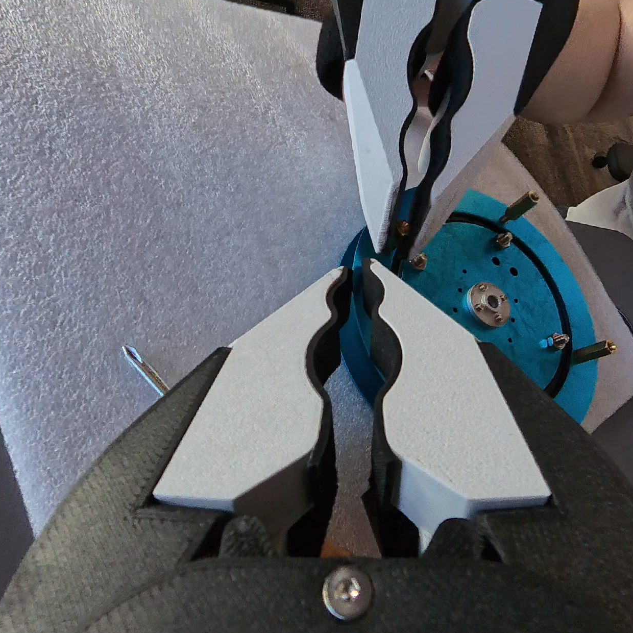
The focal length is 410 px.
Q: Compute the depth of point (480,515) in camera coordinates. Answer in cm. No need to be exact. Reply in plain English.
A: It's 6 cm away.
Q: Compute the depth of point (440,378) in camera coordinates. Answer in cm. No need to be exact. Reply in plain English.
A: It's 8 cm away.
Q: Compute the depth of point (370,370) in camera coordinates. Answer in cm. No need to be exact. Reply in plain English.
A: It's 15 cm away.
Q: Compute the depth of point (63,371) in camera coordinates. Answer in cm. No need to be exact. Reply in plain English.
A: It's 13 cm away.
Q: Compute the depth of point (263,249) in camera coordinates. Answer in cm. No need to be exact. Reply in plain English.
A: It's 17 cm away.
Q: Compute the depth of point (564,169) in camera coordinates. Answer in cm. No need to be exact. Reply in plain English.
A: It's 155 cm away.
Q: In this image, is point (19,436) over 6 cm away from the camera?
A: yes
